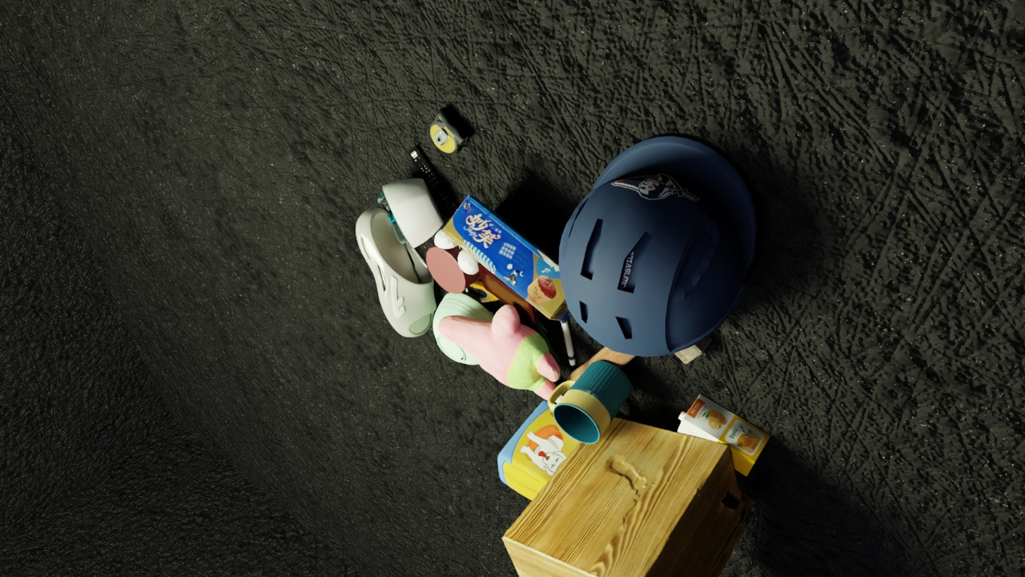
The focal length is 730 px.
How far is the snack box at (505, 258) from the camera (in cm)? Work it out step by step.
Opposite edges: (451, 217), (568, 310)
True span ≈ 22.0 cm
Apparent span = √((568 − 451)² + (310 − 217)²) = 149 px
Depth = focal length × true span ÷ apparent span = 730 × 22.0 ÷ 149 = 107.8 cm
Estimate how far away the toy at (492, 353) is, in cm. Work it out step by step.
Opposite edges: (447, 315), (549, 397)
True span ≈ 22.1 cm
Apparent span = √((549 − 447)² + (397 − 315)²) = 131 px
Depth = focal length × true span ÷ apparent span = 730 × 22.1 ÷ 131 = 123.2 cm
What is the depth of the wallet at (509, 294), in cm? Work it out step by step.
Opposite edges: (479, 273), (536, 318)
True span ≈ 11.8 cm
Apparent span = √((536 − 479)² + (318 − 273)²) = 73 px
Depth = focal length × true span ÷ apparent span = 730 × 11.8 ÷ 73 = 118.0 cm
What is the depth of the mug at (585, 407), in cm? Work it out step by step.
Opposite edges: (613, 363), (564, 432)
True span ≈ 13.2 cm
Apparent span = √((613 − 564)² + (432 − 363)²) = 85 px
Depth = focal length × true span ÷ apparent span = 730 × 13.2 ÷ 85 = 113.4 cm
